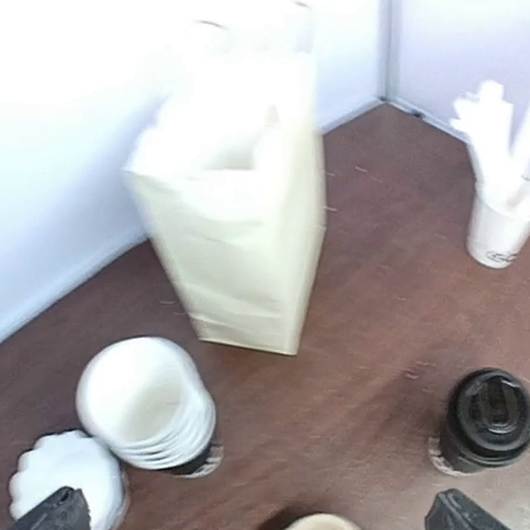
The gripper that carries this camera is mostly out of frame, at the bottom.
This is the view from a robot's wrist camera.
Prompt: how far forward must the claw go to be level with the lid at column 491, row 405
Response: 185 mm.

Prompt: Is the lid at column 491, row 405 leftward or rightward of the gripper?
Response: Right.

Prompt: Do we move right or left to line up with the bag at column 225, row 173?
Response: Left.

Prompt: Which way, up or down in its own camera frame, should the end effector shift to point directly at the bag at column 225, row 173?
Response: Up.

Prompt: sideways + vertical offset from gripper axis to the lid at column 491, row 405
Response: Right by 195 mm, down by 122 mm.

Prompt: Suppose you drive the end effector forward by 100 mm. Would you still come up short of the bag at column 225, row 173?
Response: Yes.

